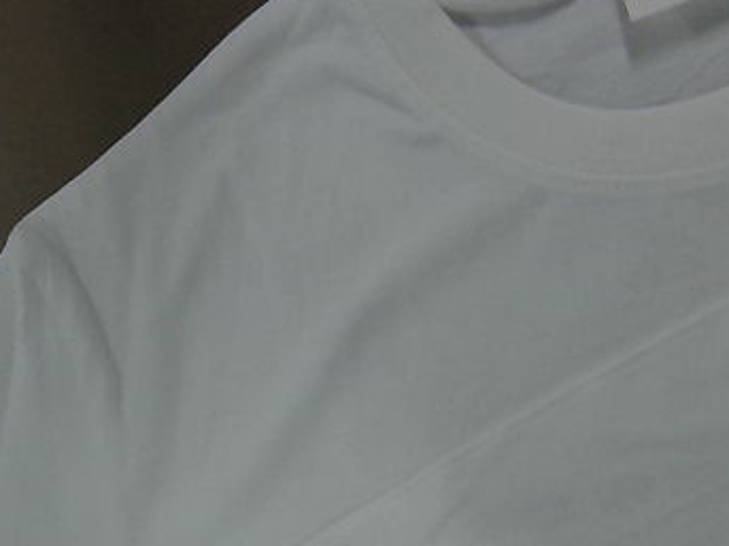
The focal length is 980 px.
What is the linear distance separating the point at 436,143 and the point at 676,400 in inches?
4.16

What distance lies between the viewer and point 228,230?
1.111ft

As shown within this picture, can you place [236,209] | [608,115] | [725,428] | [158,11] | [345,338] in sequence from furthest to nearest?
[158,11] → [236,209] → [345,338] → [608,115] → [725,428]

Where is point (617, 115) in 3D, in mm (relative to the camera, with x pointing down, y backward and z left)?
(-45, -294, -73)

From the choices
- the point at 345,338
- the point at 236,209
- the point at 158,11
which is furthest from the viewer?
the point at 158,11

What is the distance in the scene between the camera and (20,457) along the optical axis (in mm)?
359

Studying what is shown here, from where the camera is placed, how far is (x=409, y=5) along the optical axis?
32.4 centimetres

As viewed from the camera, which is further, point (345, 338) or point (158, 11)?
point (158, 11)

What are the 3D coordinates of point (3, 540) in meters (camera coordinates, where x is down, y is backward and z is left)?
(0.101, -0.356, 0.136)

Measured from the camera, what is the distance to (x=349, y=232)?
32.1cm

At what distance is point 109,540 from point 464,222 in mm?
166

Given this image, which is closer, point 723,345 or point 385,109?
point 723,345

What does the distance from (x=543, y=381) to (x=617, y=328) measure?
2.6 centimetres

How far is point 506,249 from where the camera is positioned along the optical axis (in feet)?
0.98

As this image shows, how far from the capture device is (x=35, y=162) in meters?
0.38

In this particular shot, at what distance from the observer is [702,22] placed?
29.0cm

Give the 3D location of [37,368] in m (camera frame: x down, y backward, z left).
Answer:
(0.036, -0.362, 0.124)

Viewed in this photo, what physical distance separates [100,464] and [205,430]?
0.149 ft

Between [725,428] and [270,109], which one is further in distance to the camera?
[270,109]

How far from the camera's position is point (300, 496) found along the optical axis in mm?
312

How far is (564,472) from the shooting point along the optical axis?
0.930 ft

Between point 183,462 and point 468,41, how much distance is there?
167mm
